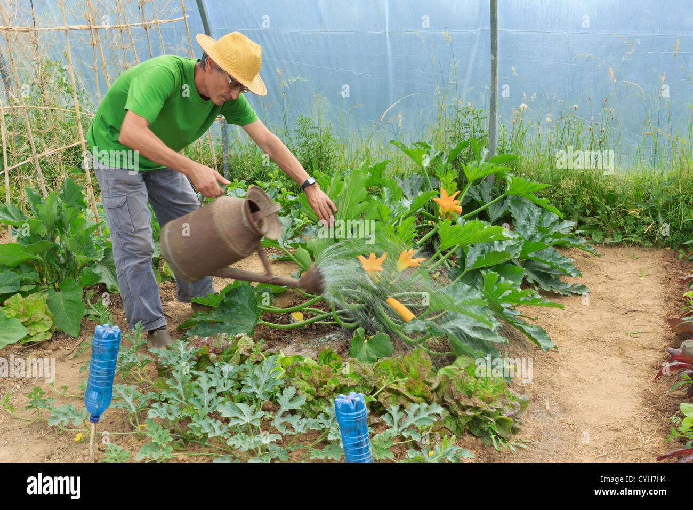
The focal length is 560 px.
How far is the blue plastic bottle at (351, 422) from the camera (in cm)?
157.3
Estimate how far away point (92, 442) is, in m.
1.95
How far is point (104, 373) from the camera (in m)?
1.85
